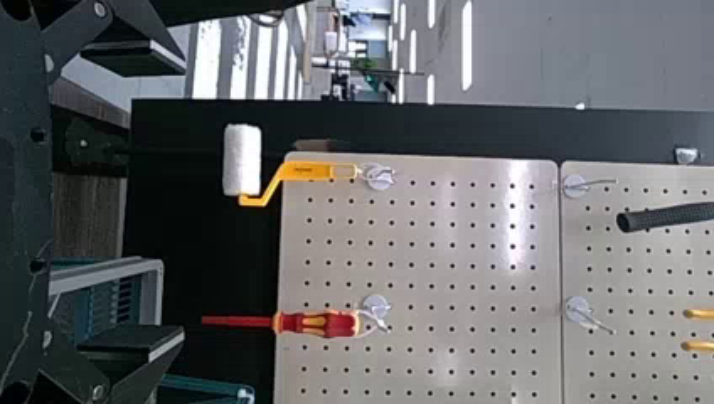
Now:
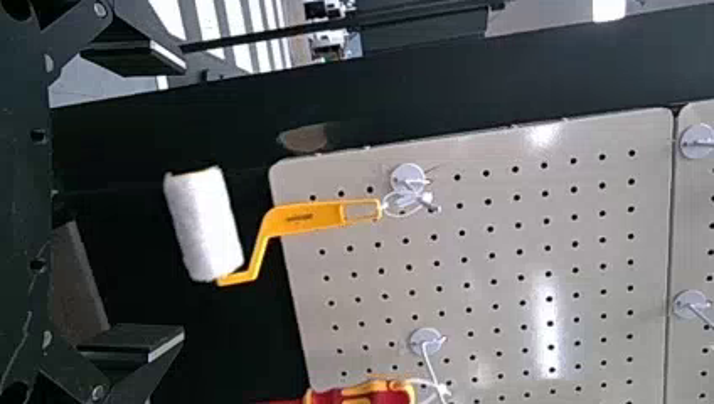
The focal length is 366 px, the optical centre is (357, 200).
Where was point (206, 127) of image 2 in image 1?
hidden
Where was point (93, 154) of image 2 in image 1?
[160, 133]
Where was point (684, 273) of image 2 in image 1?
[571, 282]
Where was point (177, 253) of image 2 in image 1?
[197, 215]
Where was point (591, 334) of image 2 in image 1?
[504, 323]
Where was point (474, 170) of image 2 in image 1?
[424, 180]
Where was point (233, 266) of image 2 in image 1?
[252, 192]
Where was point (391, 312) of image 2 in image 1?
[352, 276]
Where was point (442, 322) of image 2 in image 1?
[389, 292]
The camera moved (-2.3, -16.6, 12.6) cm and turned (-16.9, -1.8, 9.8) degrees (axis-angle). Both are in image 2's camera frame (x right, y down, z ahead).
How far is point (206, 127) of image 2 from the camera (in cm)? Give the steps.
Match in image 1: hidden, so can't triangulate
Depth by eye ≈ 40.6 cm
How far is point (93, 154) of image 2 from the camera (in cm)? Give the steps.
Match in image 1: (160, 133)
Lens distortion: small
Without the rotation = (160, 133) rotated by (16.9, 1.8, -9.8) degrees = (139, 52)
Shift in y = 52 − 154 = -102 px
Pixels from centre = 52 − 200 = -148 px
Depth = (focal length × move down − pixels from centre × move ahead) / shift = (366 × (-16.6) − (-148) × 12.6) / (-102) = (-6075.6 − (-1864.8)) / (-102) = -4210.8 / (-102) = 41.3 cm
